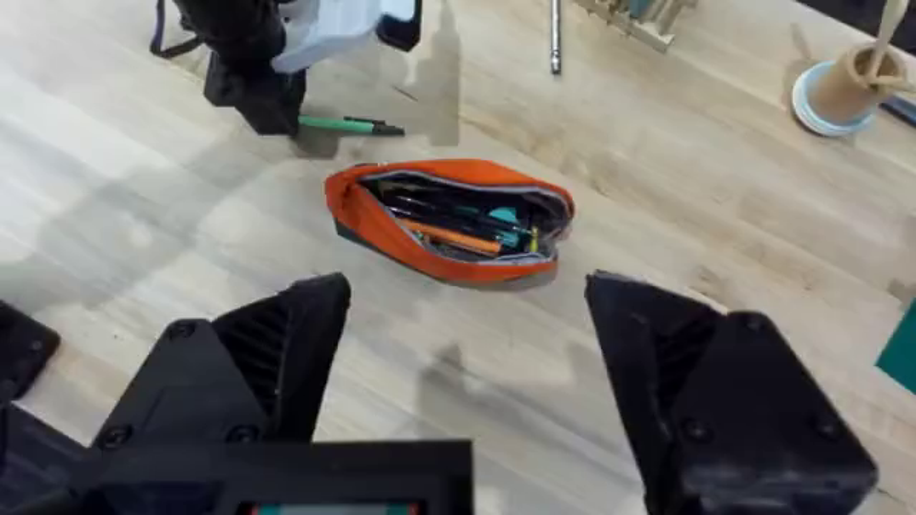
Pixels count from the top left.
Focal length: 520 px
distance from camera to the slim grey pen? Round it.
0.56 m
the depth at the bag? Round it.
0.50 m
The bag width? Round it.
0.11 m
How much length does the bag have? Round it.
0.22 m
